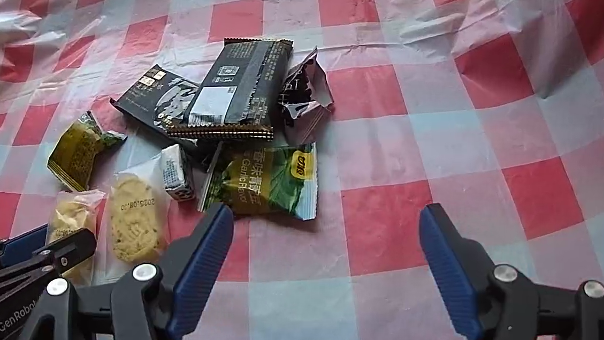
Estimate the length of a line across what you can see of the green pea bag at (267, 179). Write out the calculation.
Real size ≈ 6.8 cm
Opposite edges: (207, 176), (316, 182)
Apparent size = sqrt((316 - 207)^2 + (182 - 176)^2) = 109 px
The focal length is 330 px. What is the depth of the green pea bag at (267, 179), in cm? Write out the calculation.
Depth = focal length * real size / apparent size = 330 * 6.8 / 109 = 20.6 cm
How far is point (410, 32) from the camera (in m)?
0.290
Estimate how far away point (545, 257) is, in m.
0.160
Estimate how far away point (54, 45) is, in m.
0.324
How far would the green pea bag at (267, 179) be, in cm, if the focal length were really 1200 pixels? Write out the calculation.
Depth = focal length * real size / apparent size = 1200 * 6.8 / 109 = 74.9 cm
